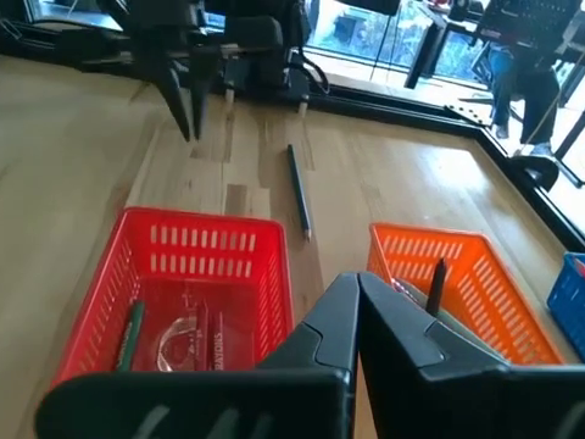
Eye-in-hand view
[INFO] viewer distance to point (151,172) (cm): 40.7
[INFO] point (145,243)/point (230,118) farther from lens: point (230,118)
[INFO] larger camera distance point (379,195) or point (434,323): point (379,195)
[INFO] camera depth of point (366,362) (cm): 8.9
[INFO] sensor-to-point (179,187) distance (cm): 40.0
